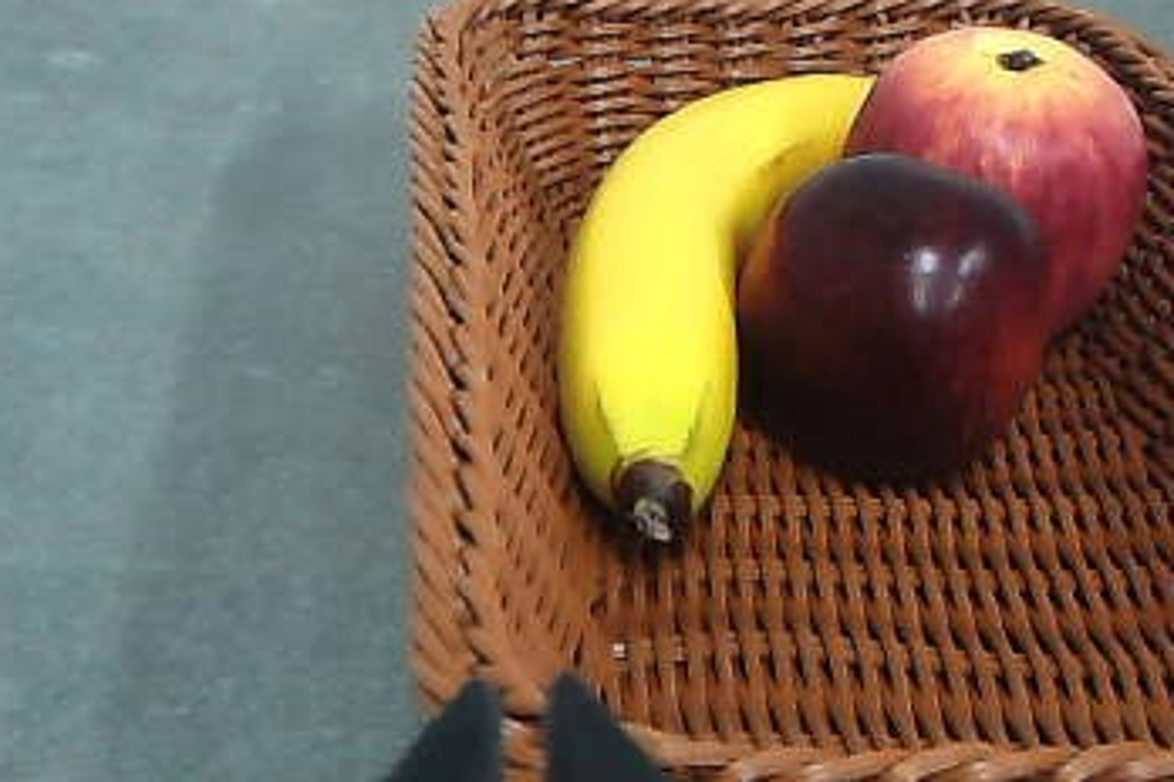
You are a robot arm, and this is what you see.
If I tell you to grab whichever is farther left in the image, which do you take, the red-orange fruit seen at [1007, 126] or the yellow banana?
the yellow banana

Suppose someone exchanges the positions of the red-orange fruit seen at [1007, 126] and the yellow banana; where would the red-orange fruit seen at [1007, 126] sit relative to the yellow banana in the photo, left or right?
left

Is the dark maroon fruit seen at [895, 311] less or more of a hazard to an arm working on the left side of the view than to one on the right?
less

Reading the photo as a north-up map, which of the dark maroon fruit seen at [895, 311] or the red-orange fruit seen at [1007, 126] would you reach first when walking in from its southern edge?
the dark maroon fruit

